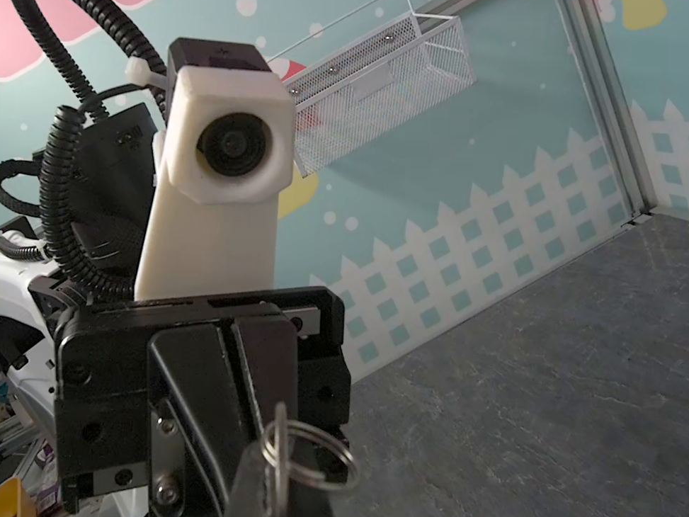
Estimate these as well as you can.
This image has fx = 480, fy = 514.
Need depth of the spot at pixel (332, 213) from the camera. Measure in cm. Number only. 77
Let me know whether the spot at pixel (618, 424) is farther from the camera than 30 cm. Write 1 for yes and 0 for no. 1
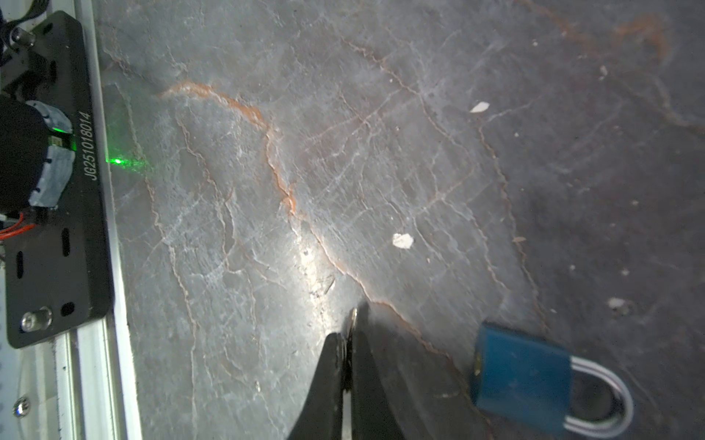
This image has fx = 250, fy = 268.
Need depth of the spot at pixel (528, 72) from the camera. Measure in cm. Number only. 10
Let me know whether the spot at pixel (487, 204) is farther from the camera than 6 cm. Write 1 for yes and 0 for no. 1
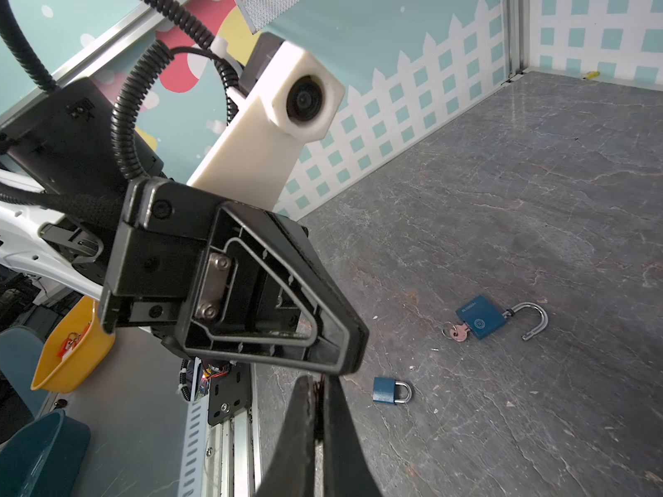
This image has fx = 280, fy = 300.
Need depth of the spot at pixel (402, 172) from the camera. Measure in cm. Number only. 57
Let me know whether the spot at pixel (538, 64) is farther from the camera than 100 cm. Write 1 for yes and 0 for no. 0
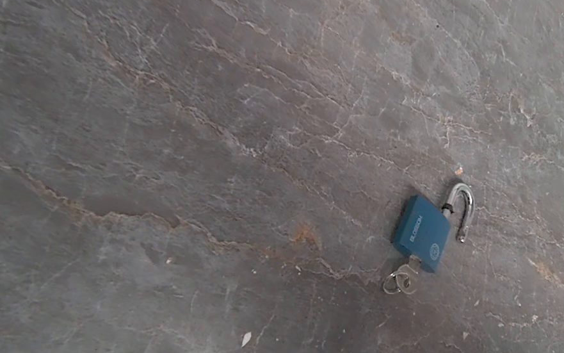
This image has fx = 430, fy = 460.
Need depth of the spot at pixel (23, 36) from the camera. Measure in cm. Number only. 20
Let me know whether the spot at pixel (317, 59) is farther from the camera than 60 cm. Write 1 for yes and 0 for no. 0
